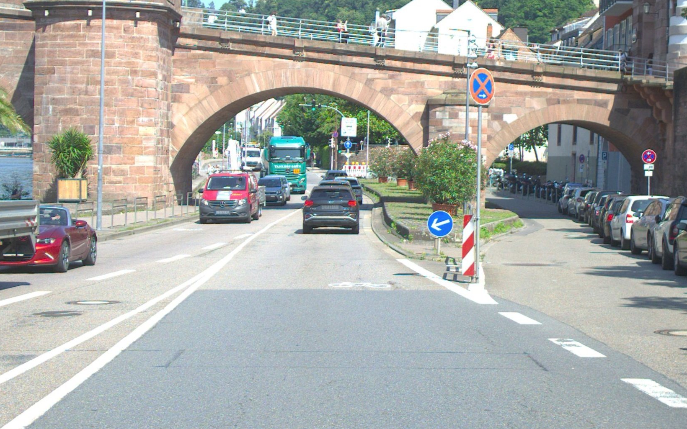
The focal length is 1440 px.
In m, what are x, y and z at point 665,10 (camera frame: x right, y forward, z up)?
(15.65, 69.68, 9.84)

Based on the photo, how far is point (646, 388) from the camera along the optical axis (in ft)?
36.6

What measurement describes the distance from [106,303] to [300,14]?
154 ft

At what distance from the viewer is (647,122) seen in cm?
6431

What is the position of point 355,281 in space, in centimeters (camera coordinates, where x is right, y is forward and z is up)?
(19, 2360, -110)

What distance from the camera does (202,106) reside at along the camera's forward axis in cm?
6536

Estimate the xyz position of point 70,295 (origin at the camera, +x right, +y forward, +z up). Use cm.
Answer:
(-388, 2040, -114)

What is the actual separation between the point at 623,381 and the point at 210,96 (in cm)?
5477

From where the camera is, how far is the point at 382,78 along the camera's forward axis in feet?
213

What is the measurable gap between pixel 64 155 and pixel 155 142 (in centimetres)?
388

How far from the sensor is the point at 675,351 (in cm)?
1371

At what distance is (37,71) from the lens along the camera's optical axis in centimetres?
6537

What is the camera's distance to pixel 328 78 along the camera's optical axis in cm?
6499

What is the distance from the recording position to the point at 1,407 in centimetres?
998

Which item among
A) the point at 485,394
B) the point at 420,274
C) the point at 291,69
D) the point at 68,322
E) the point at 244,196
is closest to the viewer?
the point at 485,394

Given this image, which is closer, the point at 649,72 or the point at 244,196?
the point at 244,196

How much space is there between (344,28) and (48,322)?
49.3 m

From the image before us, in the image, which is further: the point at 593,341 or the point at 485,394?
the point at 593,341

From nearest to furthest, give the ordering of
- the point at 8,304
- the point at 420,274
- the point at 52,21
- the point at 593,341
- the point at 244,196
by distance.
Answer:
the point at 593,341
the point at 8,304
the point at 420,274
the point at 244,196
the point at 52,21

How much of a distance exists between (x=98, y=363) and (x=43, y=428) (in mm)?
3481

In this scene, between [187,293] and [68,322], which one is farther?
[187,293]

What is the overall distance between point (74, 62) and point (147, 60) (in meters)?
3.06

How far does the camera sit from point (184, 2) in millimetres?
63449
